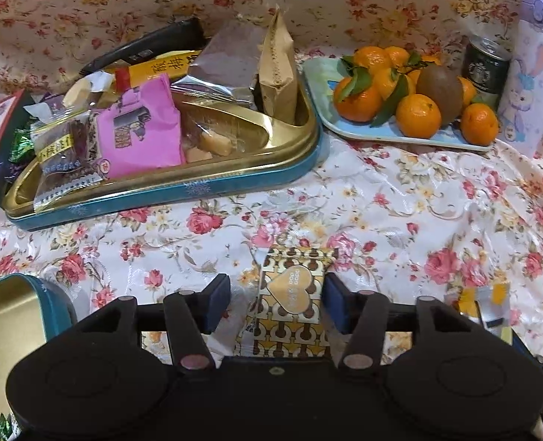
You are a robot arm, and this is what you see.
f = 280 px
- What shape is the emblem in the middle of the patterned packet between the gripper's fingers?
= A heart
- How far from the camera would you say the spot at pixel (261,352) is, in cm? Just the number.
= 14
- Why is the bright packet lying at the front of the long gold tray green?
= That packet is actually pink, not green.
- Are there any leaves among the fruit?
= Yes, there are green leaves among the fruit.
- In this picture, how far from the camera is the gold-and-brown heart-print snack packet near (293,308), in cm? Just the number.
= 14
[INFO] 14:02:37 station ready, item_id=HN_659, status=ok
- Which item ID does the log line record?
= HN_659
